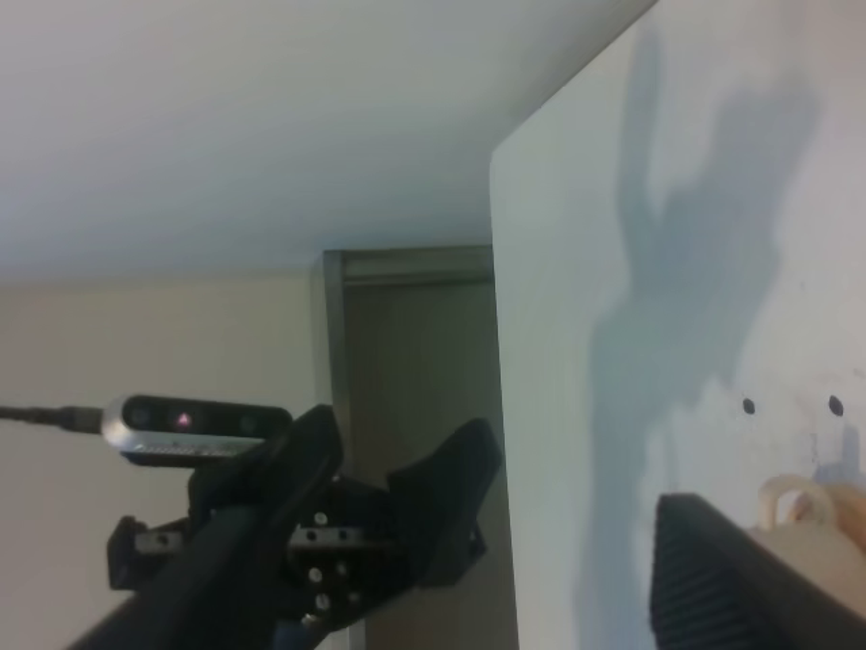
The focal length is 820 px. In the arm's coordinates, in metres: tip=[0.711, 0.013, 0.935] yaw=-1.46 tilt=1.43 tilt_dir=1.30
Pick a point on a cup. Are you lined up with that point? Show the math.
Cup: pixel (792, 504)
Going straight down, the gripper lands: right of the image
Gap right in the image ≈ -0.150 m
Gap up in the image ≈ -0.037 m
Image right, in the arm's axes = (cos(yaw), sin(yaw)) = (cos(-1.46), sin(-1.46)) = (0.111, -0.994)
Image up, in the arm's axes = (-sin(yaw), cos(yaw)) = (0.994, 0.111)
Move = gap right × image right + gap up × image up = -0.150 × (0.111, -0.994) + (-0.037) × (0.994, 0.111) = (-0.053, 0.145) m
New position = tip + move = (0.711, 0.013) + (-0.053, 0.145) = (0.658, 0.158) m
Length of the move = √((-0.053)² + 0.145²) = 0.154 m
Lined up (within 0.02 m)? 0.154 ≥ 0.02, so no
